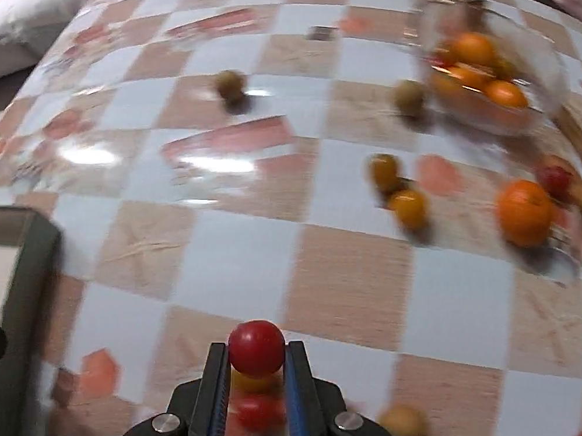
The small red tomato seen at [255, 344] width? 1.9 centimetres
